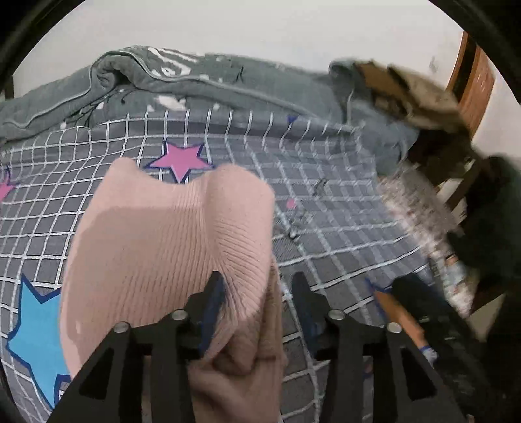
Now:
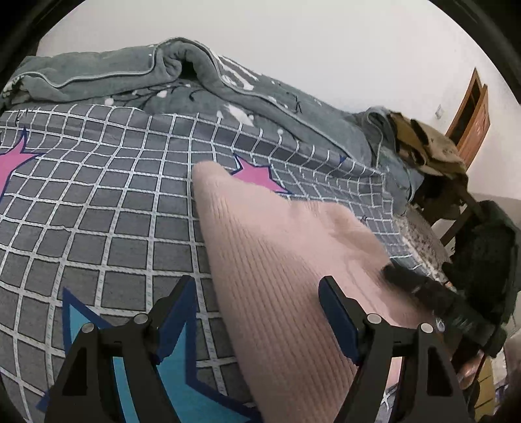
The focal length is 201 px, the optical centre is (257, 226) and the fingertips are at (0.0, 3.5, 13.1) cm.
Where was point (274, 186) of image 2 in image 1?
[199, 164]
